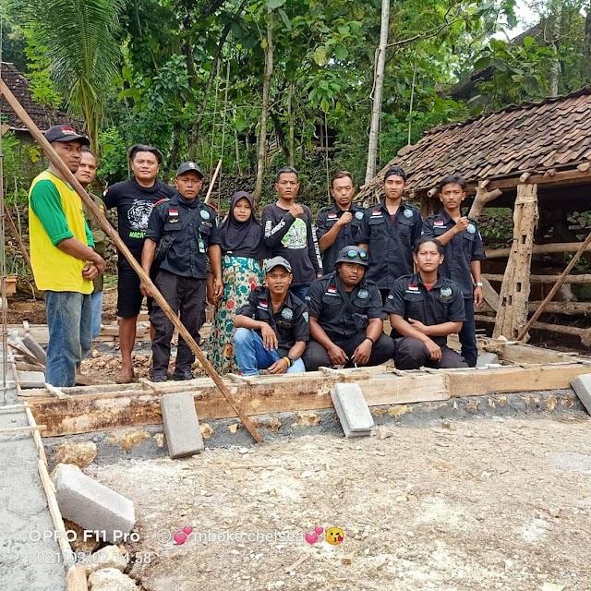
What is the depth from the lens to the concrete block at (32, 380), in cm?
440.2
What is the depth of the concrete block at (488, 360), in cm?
679.7
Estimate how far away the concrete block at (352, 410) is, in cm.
409.8
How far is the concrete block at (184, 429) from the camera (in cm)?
364.1
